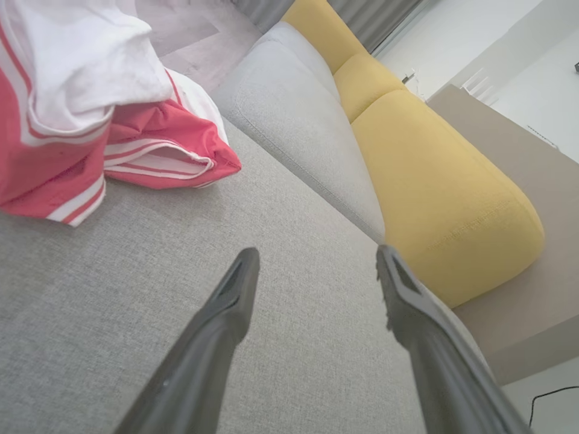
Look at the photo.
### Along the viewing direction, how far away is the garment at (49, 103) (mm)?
141 millimeters

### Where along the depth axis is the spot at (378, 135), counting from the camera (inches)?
51.9 inches

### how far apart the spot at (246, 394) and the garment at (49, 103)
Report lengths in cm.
20.3 centimeters

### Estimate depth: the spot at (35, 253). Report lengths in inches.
6.8 inches

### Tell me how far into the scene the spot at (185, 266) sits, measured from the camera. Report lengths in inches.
9.1 inches

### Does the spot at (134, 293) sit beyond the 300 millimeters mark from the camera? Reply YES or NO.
NO

